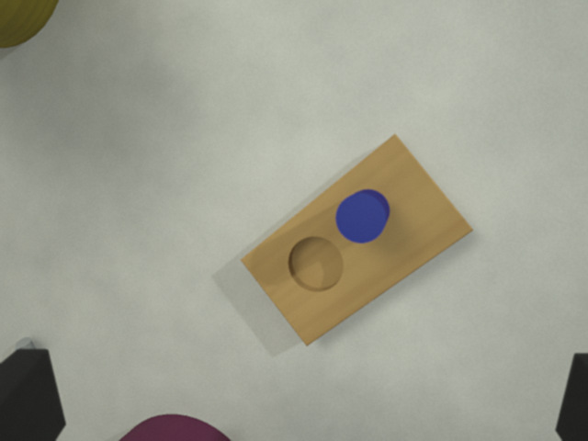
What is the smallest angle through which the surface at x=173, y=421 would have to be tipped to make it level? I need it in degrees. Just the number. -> 87
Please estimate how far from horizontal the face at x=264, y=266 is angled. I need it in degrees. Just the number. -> 0
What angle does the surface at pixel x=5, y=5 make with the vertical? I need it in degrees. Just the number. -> 7
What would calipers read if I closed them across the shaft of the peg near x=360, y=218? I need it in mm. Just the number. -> 14
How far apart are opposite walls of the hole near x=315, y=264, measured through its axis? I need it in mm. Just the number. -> 19
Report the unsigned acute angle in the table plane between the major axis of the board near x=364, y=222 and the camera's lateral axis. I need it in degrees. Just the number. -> 40
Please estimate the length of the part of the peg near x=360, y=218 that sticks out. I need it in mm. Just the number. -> 20
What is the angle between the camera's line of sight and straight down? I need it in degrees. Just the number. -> 17
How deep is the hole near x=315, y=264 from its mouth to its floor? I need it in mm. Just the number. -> 5
